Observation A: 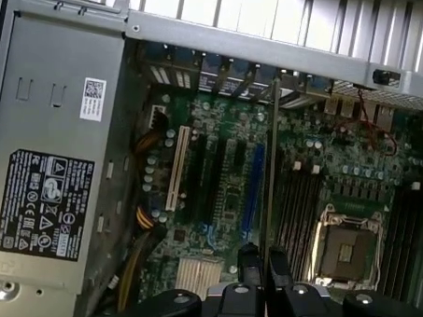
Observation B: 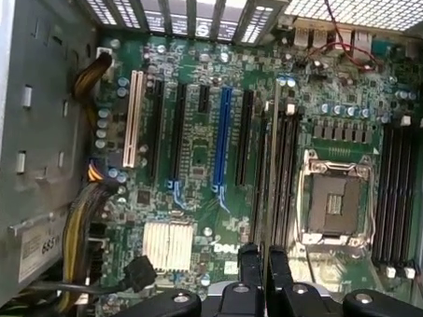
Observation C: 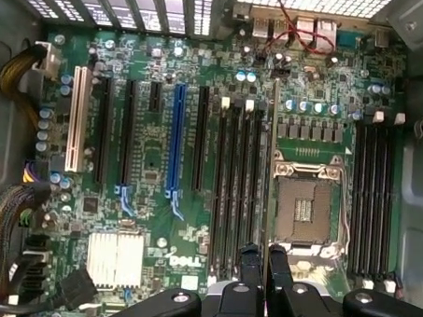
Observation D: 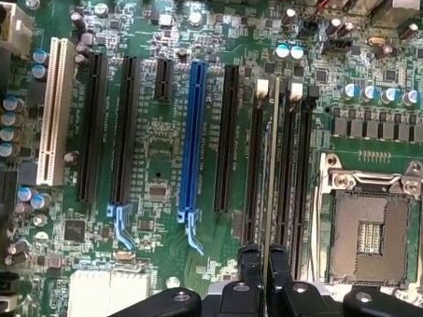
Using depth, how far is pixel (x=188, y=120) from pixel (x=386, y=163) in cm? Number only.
12.8
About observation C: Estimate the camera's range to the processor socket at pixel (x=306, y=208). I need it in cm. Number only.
32.1
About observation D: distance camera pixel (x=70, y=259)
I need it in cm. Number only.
22.7
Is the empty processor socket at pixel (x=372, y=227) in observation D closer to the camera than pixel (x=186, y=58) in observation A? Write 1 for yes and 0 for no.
1
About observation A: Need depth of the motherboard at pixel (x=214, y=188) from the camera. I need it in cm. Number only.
38.2
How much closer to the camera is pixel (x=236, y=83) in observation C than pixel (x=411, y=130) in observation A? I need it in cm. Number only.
7.4
